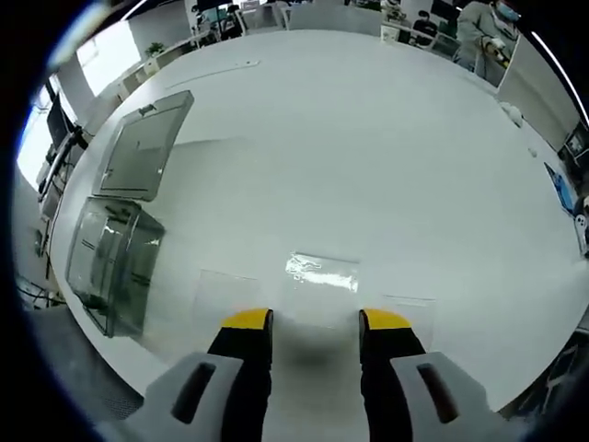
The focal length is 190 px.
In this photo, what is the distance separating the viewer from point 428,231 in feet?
0.472

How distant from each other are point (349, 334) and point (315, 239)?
0.073 meters

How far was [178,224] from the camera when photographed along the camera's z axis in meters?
0.152

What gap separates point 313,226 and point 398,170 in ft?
0.334

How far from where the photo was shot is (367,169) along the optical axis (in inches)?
6.73

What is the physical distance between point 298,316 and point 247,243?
66mm

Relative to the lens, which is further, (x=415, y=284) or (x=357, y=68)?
(x=357, y=68)

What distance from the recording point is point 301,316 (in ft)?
0.396

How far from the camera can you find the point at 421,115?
0.218 metres

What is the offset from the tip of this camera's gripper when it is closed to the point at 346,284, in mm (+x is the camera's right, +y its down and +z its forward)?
(15, -14, 2)

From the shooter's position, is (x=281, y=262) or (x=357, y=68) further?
(x=357, y=68)

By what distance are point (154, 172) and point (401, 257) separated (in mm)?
218

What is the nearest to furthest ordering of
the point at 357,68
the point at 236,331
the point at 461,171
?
the point at 236,331 < the point at 461,171 < the point at 357,68

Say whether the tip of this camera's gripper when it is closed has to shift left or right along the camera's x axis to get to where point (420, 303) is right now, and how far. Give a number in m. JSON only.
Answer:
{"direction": "right", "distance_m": 0.072}

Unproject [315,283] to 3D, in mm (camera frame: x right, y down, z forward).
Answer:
(4, 41, 130)

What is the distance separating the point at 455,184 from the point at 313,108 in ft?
0.635

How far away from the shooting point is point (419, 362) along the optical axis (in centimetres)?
5.0

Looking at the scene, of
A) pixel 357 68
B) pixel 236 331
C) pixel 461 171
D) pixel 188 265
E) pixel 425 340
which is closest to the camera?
pixel 236 331

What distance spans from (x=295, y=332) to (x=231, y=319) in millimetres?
49

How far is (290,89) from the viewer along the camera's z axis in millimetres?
242

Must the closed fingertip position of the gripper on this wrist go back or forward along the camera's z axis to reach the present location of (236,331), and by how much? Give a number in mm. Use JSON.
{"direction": "back", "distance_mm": 51}

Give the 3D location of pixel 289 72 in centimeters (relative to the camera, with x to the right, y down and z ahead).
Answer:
(-3.7, -28.5, 27.9)

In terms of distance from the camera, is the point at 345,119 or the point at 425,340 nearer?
the point at 425,340

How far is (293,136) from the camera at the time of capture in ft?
0.629

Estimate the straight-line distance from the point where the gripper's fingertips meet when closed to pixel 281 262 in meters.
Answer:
0.043

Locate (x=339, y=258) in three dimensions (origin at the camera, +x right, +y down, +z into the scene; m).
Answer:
(0.021, 0.024, 0.137)

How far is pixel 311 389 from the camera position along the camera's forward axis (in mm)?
97
